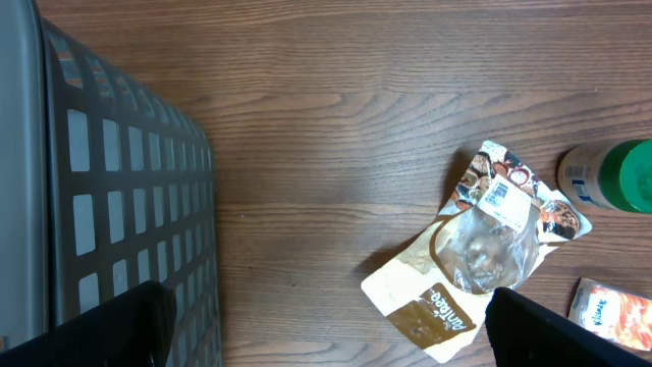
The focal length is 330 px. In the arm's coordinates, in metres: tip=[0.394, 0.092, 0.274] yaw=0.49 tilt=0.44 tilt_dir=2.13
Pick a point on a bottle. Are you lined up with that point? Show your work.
Bottle: pixel (605, 167)
Where the gripper would land: (334, 209)
Error right in the picture ~ 0.242 m
Error up in the picture ~ 0.048 m
Picture right, in the arm's axes = (cos(yaw), sin(yaw)) = (cos(0.49), sin(0.49)) = (0.882, 0.471)
Picture up, in the arm's axes = (-sin(yaw), cos(yaw)) = (-0.471, 0.882)
Move = error right * picture right + error up * picture up = 0.242 * (0.882, 0.471) + 0.048 * (-0.471, 0.882) = (0.191, 0.156) m
New position = tip + move = (0.394, 0.092) + (0.191, 0.156) = (0.585, 0.248) m
Length of the move = sqrt(0.191**2 + 0.156**2) = 0.247 m
Lined up (within 0.02 m)? 0.247 >= 0.02, so no
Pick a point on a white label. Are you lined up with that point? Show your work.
White label: pixel (505, 203)
Where the gripper would land: (334, 209)
Error right in the picture ~ 0.166 m
Error up in the picture ~ 0.014 m
Picture right, in the arm's axes = (cos(yaw), sin(yaw)) = (cos(0.49), sin(0.49)) = (0.882, 0.471)
Picture up, in the arm's axes = (-sin(yaw), cos(yaw)) = (-0.471, 0.882)
Move = error right * picture right + error up * picture up = 0.166 * (0.882, 0.471) + 0.014 * (-0.471, 0.882) = (0.140, 0.091) m
New position = tip + move = (0.394, 0.092) + (0.140, 0.091) = (0.534, 0.183) m
Length of the move = sqrt(0.140**2 + 0.091**2) = 0.167 m
Lined up (within 0.02 m)? 0.167 >= 0.02, so no
